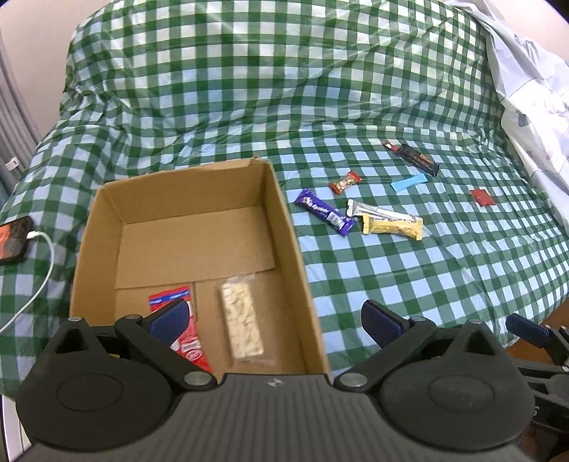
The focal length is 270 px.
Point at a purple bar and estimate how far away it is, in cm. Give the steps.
Pixel: (325, 211)
Edge pixels: (299, 194), (350, 229)
Size in pixels = sqrt((350 - 299)^2 + (229 - 194)^2) = 62 px
Actual size ≈ 11.9 cm
Distance from the camera = focal length * actual size / size in pixels = 270 * 11.9 / 62 = 51.8 cm
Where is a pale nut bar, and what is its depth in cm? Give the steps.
Pixel: (241, 319)
Edge pixels: (225, 319), (256, 315)
Size in pixels = sqrt((256 - 225)^2 + (319 - 315)^2) = 31 px
Actual size ≈ 4.0 cm
Distance from the camera = focal length * actual size / size in pixels = 270 * 4.0 / 31 = 34.8 cm
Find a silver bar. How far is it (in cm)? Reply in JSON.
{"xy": [377, 211], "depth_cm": 49.2}
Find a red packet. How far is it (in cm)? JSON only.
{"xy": [190, 340], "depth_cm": 31.8}
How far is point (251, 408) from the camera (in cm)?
4.9
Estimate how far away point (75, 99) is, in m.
0.493
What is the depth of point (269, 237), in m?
0.428
